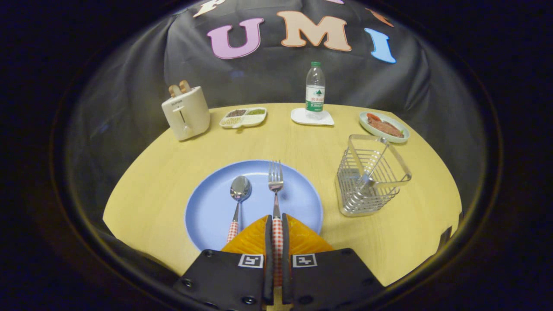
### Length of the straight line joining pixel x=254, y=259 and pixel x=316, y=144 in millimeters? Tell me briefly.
The distance separating pixel x=254, y=259 and pixel x=316, y=144 is roughly 329 millimetres.

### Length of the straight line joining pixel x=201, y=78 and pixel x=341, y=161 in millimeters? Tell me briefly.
The distance separating pixel x=201, y=78 and pixel x=341, y=161 is roughly 819 millimetres.

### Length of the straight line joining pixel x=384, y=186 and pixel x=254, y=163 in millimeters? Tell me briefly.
The distance separating pixel x=384, y=186 and pixel x=254, y=163 is roughly 216 millimetres.

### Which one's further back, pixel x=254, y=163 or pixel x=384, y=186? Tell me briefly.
Between pixel x=254, y=163 and pixel x=384, y=186, the greater distance from the camera belongs to pixel x=254, y=163.

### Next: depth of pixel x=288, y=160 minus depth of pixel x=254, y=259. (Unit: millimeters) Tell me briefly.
Relative to pixel x=254, y=259, pixel x=288, y=160 is further back by 246 millimetres.

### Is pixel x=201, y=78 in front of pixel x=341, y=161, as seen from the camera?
no

